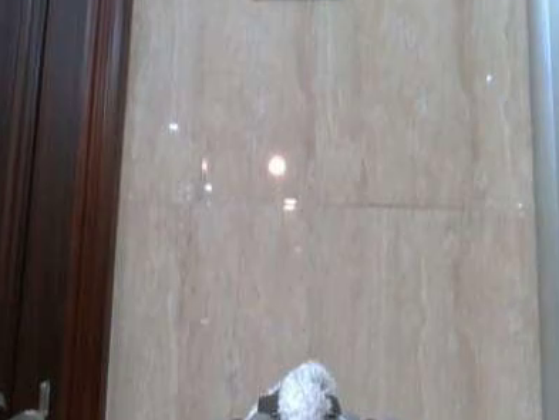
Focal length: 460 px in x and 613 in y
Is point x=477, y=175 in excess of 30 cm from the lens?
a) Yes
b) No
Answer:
a)
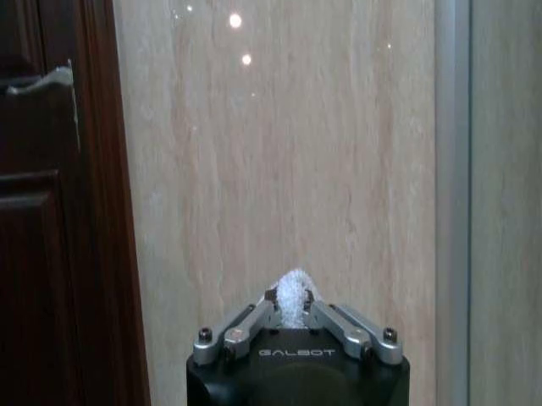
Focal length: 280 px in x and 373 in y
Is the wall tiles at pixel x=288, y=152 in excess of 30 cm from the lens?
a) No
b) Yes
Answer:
b)
